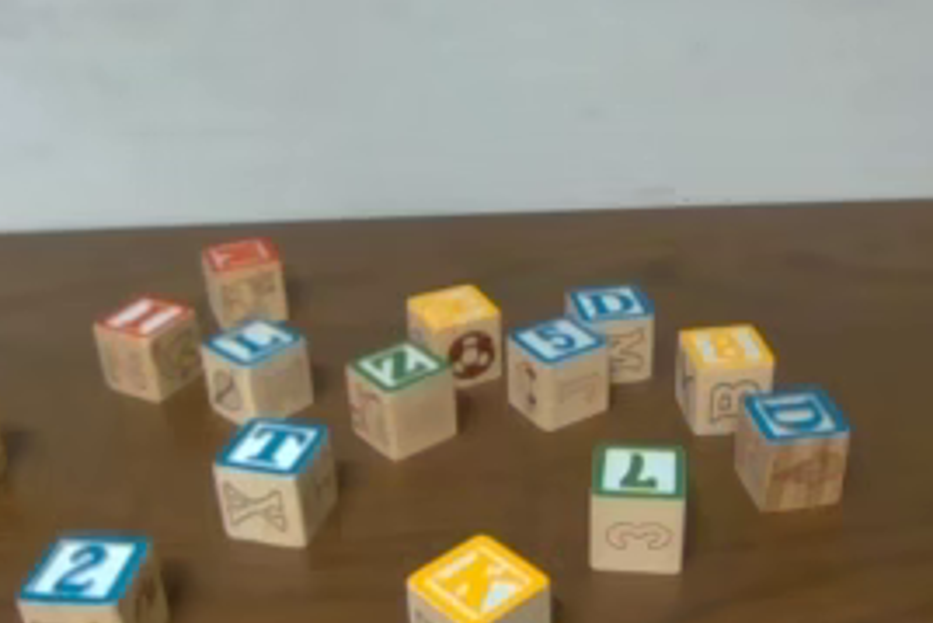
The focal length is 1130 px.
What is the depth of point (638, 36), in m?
0.579
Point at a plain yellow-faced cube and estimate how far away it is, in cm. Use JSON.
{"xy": [722, 367], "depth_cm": 41.9}
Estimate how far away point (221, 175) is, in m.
0.602
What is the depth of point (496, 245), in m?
0.587
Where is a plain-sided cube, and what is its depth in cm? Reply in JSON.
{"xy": [95, 603], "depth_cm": 31.1}
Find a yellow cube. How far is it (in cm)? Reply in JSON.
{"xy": [450, 314], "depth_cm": 45.3}
